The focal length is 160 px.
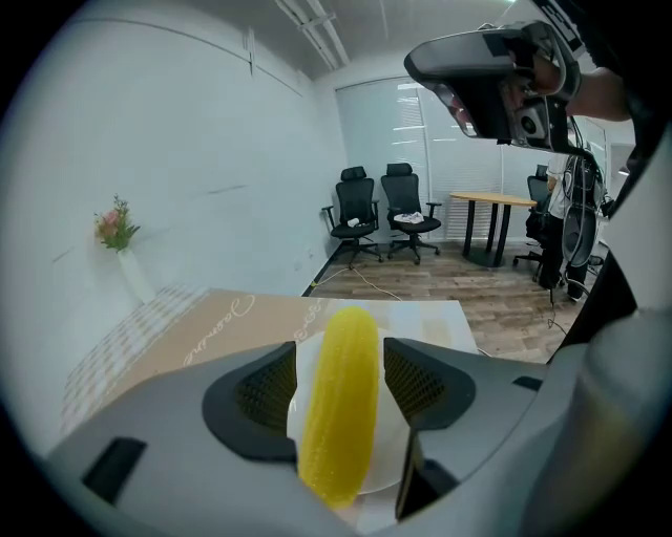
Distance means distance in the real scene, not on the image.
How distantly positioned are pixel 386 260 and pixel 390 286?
0.532m

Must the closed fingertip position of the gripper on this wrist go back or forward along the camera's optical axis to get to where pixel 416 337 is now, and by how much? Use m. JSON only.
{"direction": "forward", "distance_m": 0.049}

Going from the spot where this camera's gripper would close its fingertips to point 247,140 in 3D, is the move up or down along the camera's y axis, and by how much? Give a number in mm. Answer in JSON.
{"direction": "up", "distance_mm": 862}

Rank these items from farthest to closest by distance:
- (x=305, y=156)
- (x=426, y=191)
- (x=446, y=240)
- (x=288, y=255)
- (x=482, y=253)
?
(x=446, y=240) > (x=426, y=191) > (x=482, y=253) > (x=305, y=156) > (x=288, y=255)

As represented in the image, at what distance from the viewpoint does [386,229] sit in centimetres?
222.6

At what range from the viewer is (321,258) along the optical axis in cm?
180.6

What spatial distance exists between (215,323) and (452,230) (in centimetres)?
263.3

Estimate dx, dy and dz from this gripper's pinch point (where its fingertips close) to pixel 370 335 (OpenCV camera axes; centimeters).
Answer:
(1.7, 0.1, 1.0)

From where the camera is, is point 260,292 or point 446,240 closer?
point 260,292

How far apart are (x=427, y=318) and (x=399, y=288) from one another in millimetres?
1298

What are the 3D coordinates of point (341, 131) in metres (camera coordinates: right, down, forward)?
(0.038, -1.861, 1.788)

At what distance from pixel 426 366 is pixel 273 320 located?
224 mm

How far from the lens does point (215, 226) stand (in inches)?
26.10

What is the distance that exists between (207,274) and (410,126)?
2.587m

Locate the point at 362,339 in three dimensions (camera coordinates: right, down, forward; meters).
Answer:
(0.018, 0.055, 0.114)

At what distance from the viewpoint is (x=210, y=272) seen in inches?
25.26

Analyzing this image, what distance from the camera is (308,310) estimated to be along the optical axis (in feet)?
0.777

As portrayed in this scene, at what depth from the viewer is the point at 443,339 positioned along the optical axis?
148 millimetres

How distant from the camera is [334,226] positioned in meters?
2.007

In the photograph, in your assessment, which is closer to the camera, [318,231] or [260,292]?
[260,292]

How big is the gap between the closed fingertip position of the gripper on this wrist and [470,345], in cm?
13.7

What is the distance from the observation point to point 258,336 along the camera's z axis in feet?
0.668

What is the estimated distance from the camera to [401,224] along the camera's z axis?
165.1cm

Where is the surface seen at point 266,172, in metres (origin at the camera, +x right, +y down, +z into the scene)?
(-0.508, -0.664, 0.960)

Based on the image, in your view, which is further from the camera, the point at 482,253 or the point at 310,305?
the point at 482,253

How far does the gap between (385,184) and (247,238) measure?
1718 mm

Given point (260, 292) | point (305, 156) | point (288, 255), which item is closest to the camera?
point (260, 292)
